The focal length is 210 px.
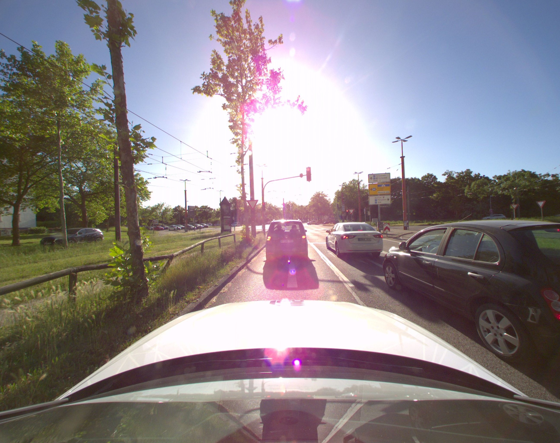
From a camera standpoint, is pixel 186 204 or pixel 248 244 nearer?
pixel 248 244

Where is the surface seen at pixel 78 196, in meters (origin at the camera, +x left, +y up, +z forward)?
(29.19, 3.37, 29.72)

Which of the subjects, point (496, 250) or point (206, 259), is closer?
point (496, 250)

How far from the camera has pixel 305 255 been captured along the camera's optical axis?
8.54 metres

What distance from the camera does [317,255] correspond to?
30.8ft

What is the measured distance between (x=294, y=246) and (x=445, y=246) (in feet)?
17.3

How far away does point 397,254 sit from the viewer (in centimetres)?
447

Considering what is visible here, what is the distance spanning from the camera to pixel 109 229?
5090cm

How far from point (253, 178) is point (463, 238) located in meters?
13.0

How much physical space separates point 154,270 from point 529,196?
248 ft

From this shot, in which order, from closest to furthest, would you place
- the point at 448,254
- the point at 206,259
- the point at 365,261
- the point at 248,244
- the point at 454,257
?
1. the point at 454,257
2. the point at 448,254
3. the point at 206,259
4. the point at 365,261
5. the point at 248,244

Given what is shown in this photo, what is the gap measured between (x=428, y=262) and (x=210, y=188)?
2148cm

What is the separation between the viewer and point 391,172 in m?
21.9

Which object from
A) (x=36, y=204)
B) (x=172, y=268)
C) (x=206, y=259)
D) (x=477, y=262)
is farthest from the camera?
(x=36, y=204)

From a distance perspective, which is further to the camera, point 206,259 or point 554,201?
point 554,201

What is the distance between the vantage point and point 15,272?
644 centimetres

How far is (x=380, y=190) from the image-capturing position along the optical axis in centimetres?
2207

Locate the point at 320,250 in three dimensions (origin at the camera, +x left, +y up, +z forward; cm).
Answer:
(-186, -154, 1070)

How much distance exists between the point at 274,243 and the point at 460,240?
5.86m

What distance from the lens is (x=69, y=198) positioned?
2857 centimetres

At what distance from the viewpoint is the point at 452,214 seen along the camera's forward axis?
196 feet

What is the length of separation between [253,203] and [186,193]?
4313cm

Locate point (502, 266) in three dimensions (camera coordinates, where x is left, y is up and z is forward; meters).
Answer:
(-2.47, -0.52, 2.37)
